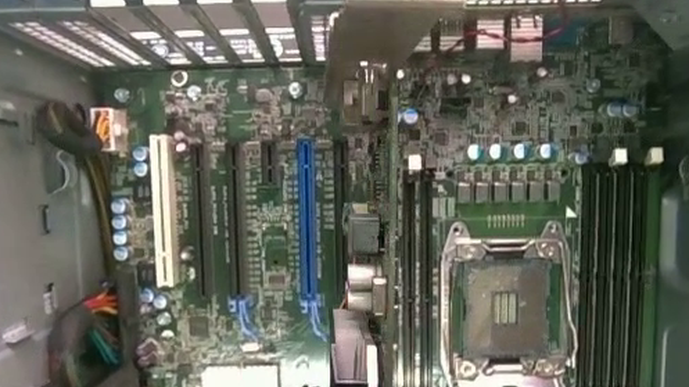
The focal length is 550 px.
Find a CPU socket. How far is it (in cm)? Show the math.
Position in the image: (505, 304)
Endpoints: (440, 307), (570, 307)
Size in pixels = 570 - 440 = 130 px
Physical size ≈ 7.8 cm
Distance from the camera = focal length · physical size / size in pixels = 550 · 7.8 / 130 = 33.0 cm
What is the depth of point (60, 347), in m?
0.26
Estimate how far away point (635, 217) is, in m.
0.32
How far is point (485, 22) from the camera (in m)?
0.28
